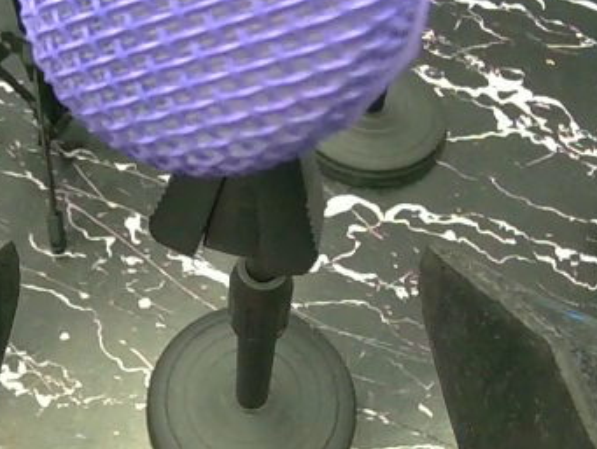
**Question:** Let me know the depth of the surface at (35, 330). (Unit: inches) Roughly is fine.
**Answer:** I'd say 15 in.

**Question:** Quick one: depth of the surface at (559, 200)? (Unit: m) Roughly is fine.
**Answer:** The depth is 0.47 m.

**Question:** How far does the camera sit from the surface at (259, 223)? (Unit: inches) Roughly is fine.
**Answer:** I'd say 6 in.

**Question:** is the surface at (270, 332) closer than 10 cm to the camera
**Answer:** no

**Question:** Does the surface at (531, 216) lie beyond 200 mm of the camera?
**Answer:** yes

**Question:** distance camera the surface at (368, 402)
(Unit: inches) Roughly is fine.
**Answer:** Approximately 15 in.

